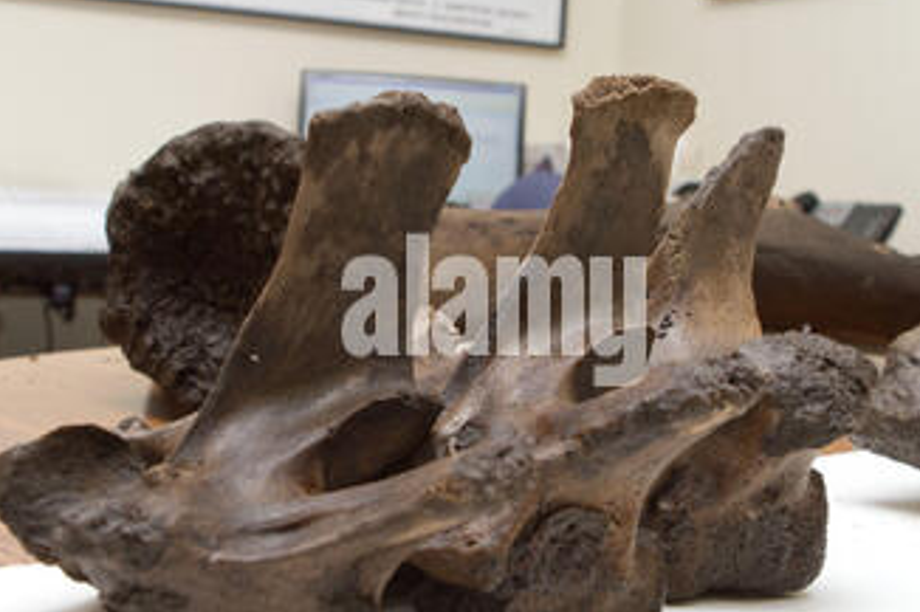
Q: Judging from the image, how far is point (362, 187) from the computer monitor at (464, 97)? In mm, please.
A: 3052 mm
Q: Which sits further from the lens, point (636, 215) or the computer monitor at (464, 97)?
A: the computer monitor at (464, 97)
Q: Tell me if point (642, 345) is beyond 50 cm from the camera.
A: yes
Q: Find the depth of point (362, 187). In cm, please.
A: 114 cm
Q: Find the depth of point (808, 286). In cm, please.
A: 264 cm
